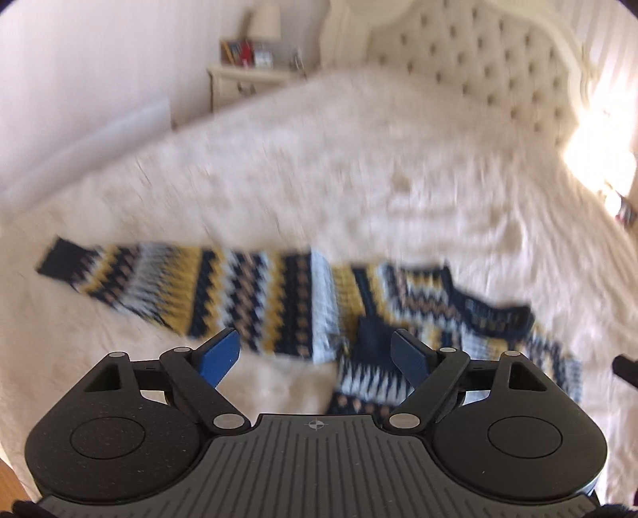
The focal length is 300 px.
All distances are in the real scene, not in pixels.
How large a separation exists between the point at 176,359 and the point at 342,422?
0.06 meters

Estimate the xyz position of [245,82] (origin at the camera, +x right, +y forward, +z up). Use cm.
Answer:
(-37.9, 133.9, 98.0)

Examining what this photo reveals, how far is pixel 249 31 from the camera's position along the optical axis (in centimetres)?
125.7

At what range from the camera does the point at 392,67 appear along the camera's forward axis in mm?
1219

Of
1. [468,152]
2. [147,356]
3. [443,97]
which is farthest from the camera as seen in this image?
[443,97]

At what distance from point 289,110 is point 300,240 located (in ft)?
1.59

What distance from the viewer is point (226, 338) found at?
0.12 meters

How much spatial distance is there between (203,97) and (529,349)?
1819mm

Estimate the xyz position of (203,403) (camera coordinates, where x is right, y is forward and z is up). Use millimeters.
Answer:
(-29, 67, -35)

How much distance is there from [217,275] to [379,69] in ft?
4.37

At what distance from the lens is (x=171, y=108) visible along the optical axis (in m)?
1.24

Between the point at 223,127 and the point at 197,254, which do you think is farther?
the point at 223,127

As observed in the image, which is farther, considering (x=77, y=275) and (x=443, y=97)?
(x=443, y=97)

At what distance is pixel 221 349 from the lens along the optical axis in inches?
4.63

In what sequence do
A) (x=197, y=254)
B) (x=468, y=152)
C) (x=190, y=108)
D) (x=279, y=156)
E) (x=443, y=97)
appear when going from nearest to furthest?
(x=197, y=254)
(x=279, y=156)
(x=468, y=152)
(x=443, y=97)
(x=190, y=108)

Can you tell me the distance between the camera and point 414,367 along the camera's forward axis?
111 mm

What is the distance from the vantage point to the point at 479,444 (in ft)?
0.16

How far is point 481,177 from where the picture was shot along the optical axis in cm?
71.3

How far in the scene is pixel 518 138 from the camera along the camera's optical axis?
1.02 m

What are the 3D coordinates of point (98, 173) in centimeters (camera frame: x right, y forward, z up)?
(-38.5, 40.2, 16.3)

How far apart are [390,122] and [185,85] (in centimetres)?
113.5

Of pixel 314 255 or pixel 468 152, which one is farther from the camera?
pixel 468 152

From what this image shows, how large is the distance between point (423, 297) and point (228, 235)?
0.28 meters
